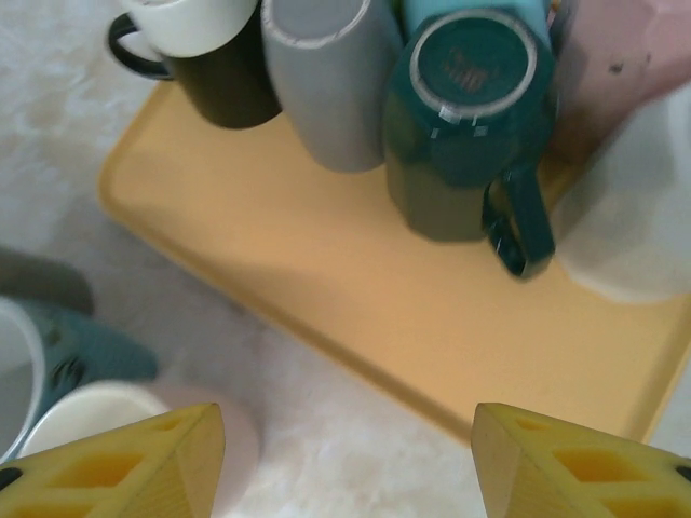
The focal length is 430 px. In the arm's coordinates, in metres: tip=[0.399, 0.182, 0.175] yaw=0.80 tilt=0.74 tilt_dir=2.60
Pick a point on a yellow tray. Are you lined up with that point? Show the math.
Yellow tray: pixel (356, 281)
Spot straight below the gripper: (403, 396)
Offset right in the picture ≈ -0.027 m
Offset up in the picture ≈ 0.069 m
Picture right, in the arm's axes = (cos(yaw), sin(yaw)) = (cos(0.80), sin(0.80)) = (0.697, 0.717)
Picture up, in the arm's axes = (-sin(yaw), cos(yaw)) = (-0.717, 0.697)
Move = offset right × picture right + offset up × picture up = -0.027 × (0.697, 0.717) + 0.069 × (-0.717, 0.697) = (-0.068, 0.029) m
New position = tip + move = (0.399, 0.182) + (-0.068, 0.029) = (0.331, 0.211) m
Distance to move = √((-0.068)² + 0.029²) = 0.074 m
Lined up (within 0.02 m)? 0.074 ≥ 0.02, so no
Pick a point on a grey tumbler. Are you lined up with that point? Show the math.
Grey tumbler: pixel (324, 75)
Spot straight below the gripper: (403, 396)
Offset right in the picture ≈ -0.025 m
Offset up in the picture ≈ 0.150 m
Picture right, in the arm's axes = (cos(yaw), sin(yaw)) = (cos(0.80), sin(0.80)) = (0.697, 0.717)
Picture up, in the arm's axes = (-sin(yaw), cos(yaw)) = (-0.717, 0.697)
Move = offset right × picture right + offset up × picture up = -0.025 × (0.697, 0.717) + 0.150 × (-0.717, 0.697) = (-0.125, 0.087) m
New position = tip + move = (0.399, 0.182) + (-0.125, 0.087) = (0.274, 0.269) m
Distance to move = √((-0.125)² + 0.087²) = 0.152 m
Lined up (within 0.02 m)? 0.152 ≥ 0.02, so no
